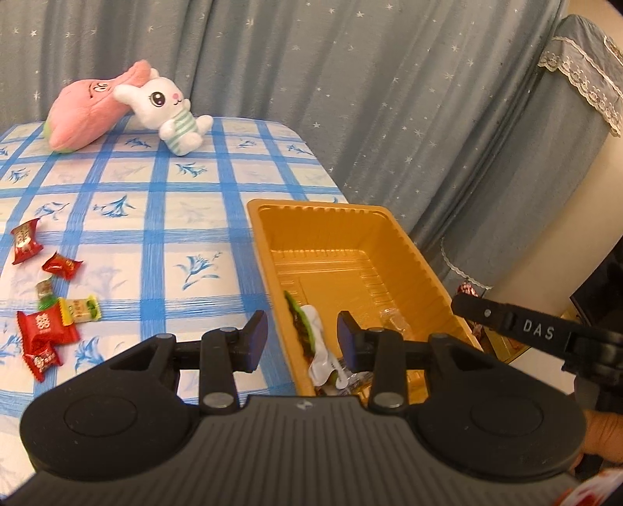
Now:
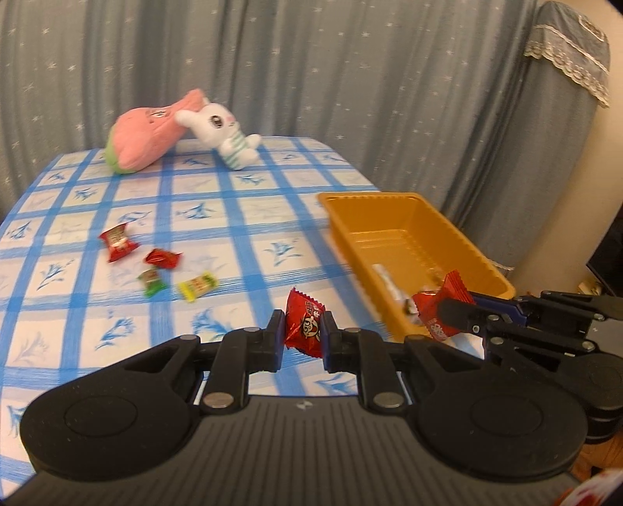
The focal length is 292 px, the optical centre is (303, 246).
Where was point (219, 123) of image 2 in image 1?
[160, 101]
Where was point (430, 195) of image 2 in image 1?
[411, 200]
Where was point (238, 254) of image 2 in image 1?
[144, 268]
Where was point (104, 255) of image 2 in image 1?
[12, 254]
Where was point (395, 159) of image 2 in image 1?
[378, 155]
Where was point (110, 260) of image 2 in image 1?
[15, 262]
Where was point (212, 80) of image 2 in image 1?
[174, 51]
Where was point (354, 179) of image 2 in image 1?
[316, 178]
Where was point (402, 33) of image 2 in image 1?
[403, 19]
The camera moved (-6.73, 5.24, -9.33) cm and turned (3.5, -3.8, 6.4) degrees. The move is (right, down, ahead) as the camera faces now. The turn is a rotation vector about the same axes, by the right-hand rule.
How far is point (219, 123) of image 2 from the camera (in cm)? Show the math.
In image 1: (160, 101)
Lens distortion: too large to triangulate
Estimated depth ≈ 51.8 cm
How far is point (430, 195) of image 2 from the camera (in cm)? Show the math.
In image 1: (411, 200)
Lens distortion: too large to triangulate
Estimated depth ≈ 120.7 cm
